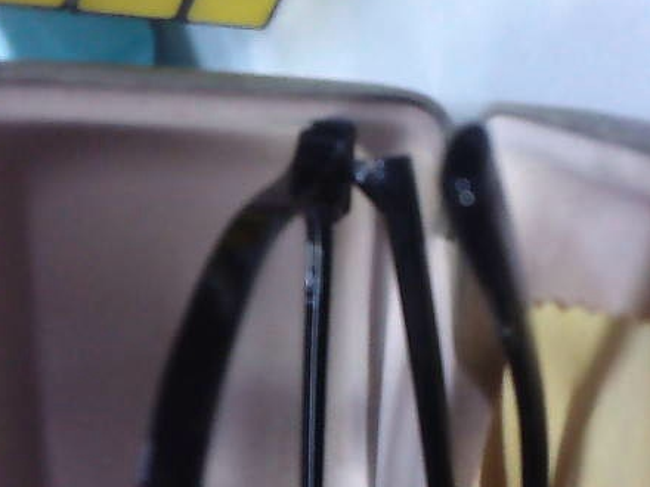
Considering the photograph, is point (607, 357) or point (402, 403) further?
point (402, 403)

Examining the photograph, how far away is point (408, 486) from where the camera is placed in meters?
0.114

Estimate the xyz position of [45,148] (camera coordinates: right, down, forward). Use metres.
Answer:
(-0.033, -0.011, 0.084)

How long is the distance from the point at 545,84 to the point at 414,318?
37mm

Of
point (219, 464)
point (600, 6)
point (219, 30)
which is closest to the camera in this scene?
point (600, 6)

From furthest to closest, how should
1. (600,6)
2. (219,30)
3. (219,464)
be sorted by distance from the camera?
(219,30) > (219,464) > (600,6)

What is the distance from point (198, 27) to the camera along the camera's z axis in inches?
5.65

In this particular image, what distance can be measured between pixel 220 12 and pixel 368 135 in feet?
0.144

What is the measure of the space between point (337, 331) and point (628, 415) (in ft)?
0.145

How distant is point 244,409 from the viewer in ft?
0.349

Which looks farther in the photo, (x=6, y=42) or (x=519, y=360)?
(x=6, y=42)

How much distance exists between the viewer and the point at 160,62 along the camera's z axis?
156 mm

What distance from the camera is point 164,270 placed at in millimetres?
94

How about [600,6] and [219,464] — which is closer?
[600,6]

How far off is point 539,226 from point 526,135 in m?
0.012

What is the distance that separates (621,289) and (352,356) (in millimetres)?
44

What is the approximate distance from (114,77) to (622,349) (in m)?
0.073

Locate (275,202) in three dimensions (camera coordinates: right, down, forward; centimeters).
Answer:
(-0.6, -0.5, 8.7)

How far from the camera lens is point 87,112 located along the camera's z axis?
0.084m

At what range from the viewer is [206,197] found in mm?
92

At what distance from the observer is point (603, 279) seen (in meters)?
0.085

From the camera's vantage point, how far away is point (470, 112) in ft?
0.322

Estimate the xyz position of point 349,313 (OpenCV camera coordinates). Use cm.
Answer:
(0.4, 1.1, 10.6)
